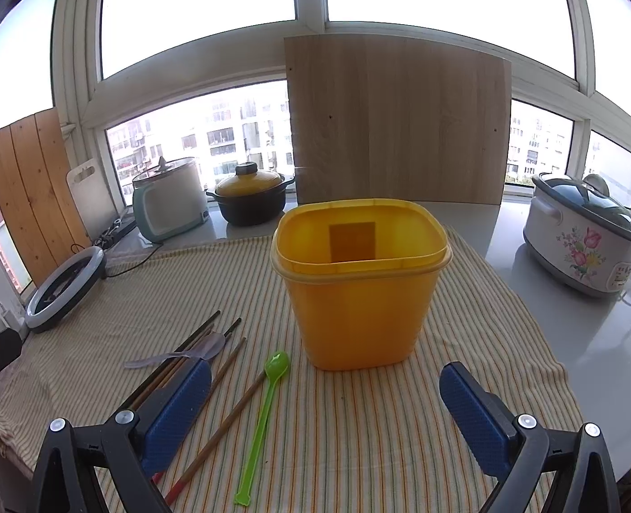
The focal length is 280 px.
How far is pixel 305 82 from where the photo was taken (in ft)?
1.695

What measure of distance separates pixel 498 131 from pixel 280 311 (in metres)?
0.672

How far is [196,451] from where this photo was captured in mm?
192

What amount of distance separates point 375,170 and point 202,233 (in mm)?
419

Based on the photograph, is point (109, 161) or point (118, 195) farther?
point (118, 195)

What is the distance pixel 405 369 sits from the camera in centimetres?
26.0

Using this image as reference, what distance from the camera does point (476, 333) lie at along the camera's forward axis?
28.6 cm

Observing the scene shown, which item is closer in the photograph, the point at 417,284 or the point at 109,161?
the point at 417,284

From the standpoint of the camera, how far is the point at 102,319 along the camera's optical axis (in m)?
0.349

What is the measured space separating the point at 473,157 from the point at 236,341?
660 mm

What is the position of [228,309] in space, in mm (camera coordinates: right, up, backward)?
(-120, -72, -359)

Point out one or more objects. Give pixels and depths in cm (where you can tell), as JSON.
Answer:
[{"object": "clear plastic spoon", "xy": [173, 356]}, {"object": "floral rice cooker", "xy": [584, 232]}, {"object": "green spoon", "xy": [261, 421], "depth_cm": 22.2}, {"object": "empty yellow bin", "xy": [359, 281], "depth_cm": 18.6}]

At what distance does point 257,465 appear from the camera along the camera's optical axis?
0.184 m

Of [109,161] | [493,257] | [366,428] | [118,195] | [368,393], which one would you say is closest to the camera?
[366,428]

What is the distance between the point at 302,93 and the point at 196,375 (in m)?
0.598

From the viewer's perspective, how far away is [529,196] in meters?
0.691

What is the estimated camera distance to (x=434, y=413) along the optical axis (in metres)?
0.212

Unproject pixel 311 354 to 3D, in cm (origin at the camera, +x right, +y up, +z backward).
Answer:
(-0.5, -9.7, -26.2)
